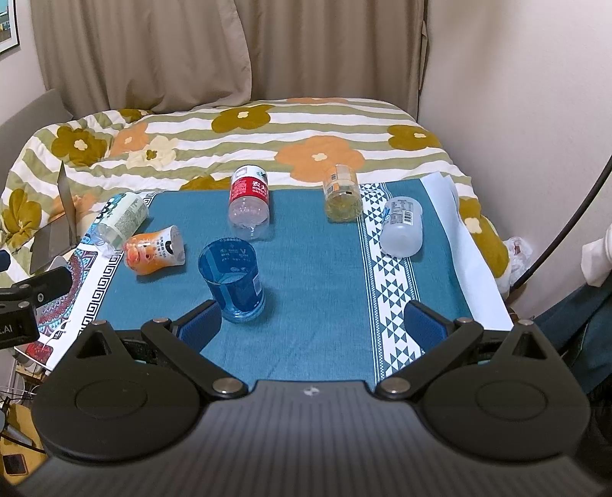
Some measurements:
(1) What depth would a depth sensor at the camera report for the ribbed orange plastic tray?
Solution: Ribbed orange plastic tray not found
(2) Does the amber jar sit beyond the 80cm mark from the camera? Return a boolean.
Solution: False
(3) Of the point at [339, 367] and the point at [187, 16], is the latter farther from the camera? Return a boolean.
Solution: True
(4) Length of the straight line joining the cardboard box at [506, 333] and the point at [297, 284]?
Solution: Not found
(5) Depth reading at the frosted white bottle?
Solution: 36.0cm
